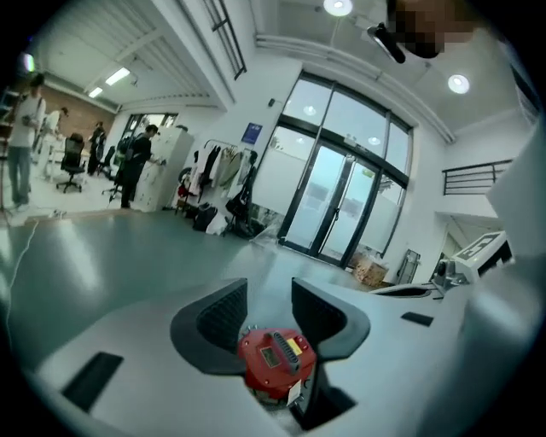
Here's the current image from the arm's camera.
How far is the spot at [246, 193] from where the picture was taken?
7.4 ft
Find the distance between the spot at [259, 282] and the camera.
4.1 ft
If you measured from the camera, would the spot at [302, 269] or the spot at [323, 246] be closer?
the spot at [302, 269]
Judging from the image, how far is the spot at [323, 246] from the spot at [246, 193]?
6.8 ft
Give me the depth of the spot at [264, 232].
8.1 ft
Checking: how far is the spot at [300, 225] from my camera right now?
9.3 ft
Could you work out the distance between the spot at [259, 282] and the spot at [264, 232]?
4.2 ft
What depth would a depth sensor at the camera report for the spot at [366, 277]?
7.5 ft
